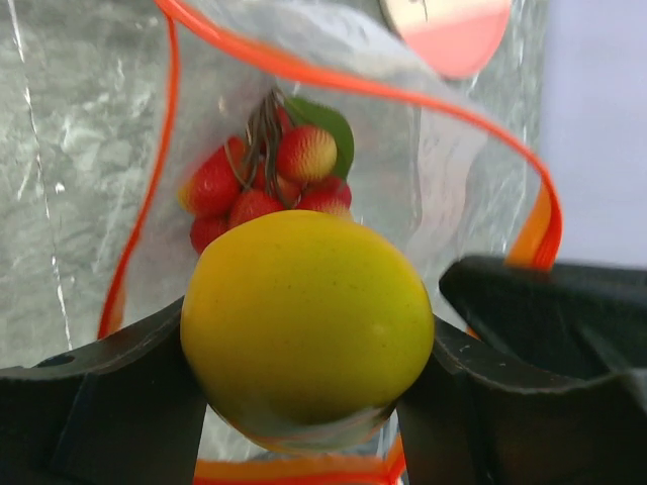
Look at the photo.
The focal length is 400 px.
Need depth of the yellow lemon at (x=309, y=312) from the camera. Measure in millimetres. 84
